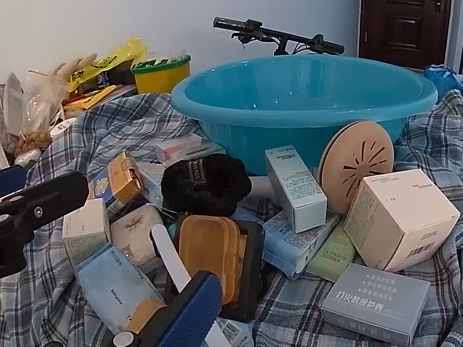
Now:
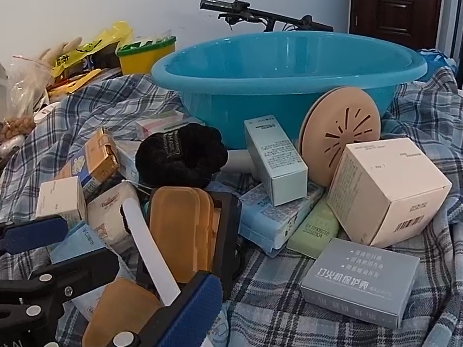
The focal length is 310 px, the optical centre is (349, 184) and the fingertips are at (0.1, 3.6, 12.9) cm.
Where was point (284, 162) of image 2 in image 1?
[305, 193]
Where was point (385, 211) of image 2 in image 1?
[399, 240]
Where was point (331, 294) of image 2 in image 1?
[349, 315]
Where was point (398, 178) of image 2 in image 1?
[410, 210]
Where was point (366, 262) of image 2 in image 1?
[381, 285]
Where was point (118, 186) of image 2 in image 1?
[142, 208]
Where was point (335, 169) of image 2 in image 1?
[352, 199]
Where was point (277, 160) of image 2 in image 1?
[298, 190]
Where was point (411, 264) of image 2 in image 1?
[422, 287]
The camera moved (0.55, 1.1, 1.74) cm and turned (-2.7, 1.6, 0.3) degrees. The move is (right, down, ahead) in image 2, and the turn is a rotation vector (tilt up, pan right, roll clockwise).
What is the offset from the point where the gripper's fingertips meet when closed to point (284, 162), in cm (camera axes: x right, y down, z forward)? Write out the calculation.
Match in image 1: (305, 193)
Lens distortion: small
Corrected for the turn = (305, 193) rotated by (2.7, -1.6, -0.3) degrees = (296, 179)
Disparity in y = 179 - 162 = 17 px
Pixels from centre = 179 - 184 = -5 px
Depth = (focal length * move down - pixels from centre * move ahead) / disparity = (310 * 1.1 - (-5) * 1.74) / 17 = (341 - (-8.7)) / 17 = 349.7 / 17 = 20.6 cm
Right of the camera = (x - centre x) * depth / focal length = (284 - 349) * 20.6 / 310 = -4.3 cm
Down from the camera = (y - centre y) * depth / focal length = (162 - 184) * 20.6 / 310 = -1.5 cm
From the fingertips = (right, down, depth) - fingertips = (-4.3, -1.5, 20.6) - (0.1, 3.6, 12.9) = (-4.4, -5.1, 7.7) cm
Between the fingers? no
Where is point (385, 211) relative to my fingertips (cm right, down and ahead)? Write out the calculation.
Match in image 1: (399, 240)
Lens distortion: small
Corrected for the turn = (399, 240) rotated by (2.7, -1.6, -0.3) degrees = (390, 225)
Disparity in y = 225 - 211 = 14 px
Pixels from centre = 225 - 184 = 41 px
Depth = (focal length * move down - pixels from centre * move ahead) / disparity = (310 * 1.1 - 41 * 1.74) / 14 = (341 - 71.34) / 14 = 269.66 / 14 = 19.3 cm
Right of the camera = (x - centre x) * depth / focal length = (385 - 349) * 19.3 / 310 = 2.2 cm
Down from the camera = (y - centre y) * depth / focal length = (211 - 184) * 19.3 / 310 = 1.7 cm
From the fingertips = (right, down, depth) - fingertips = (2.2, 1.7, 19.3) - (0.1, 3.6, 12.9) = (2.1, -1.9, 6.4) cm
Between the fingers? no
